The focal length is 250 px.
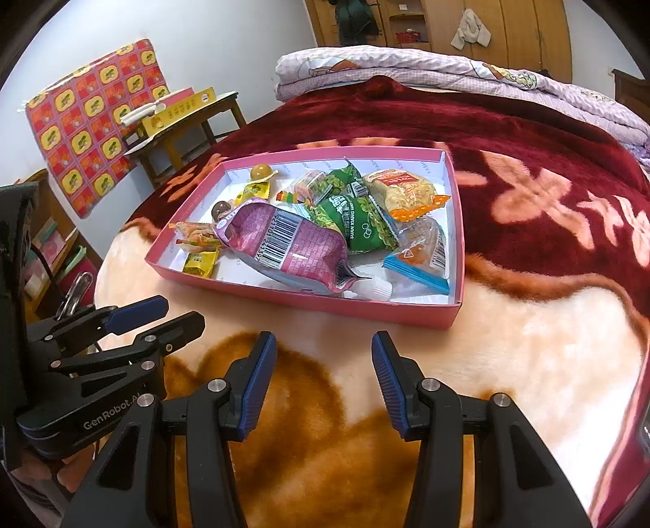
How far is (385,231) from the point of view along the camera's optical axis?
7.06 inches

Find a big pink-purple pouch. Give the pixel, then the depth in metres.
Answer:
(284, 244), 0.114 metres

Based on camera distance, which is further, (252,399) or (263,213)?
(263,213)

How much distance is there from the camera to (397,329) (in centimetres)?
15.1

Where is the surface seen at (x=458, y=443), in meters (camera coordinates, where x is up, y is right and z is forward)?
(-0.046, 0.036, 0.049)

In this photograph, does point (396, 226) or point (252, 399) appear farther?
point (396, 226)

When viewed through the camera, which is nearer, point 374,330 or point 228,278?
point 374,330

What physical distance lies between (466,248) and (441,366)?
0.316ft

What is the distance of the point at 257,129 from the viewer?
1.785ft

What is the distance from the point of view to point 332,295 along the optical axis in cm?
13.9

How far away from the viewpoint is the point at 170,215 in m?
0.32

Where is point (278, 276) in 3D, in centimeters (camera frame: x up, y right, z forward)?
(-0.1, -2.2, 11.9)

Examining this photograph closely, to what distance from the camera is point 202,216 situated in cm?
28.1

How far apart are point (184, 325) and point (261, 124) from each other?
2.046 ft

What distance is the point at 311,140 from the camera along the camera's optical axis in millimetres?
357

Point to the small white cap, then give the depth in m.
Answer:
[380,289], 0.159 m

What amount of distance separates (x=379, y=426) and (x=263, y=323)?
0.11 meters

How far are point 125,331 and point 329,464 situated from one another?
16.6 centimetres

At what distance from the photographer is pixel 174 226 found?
8.79 inches
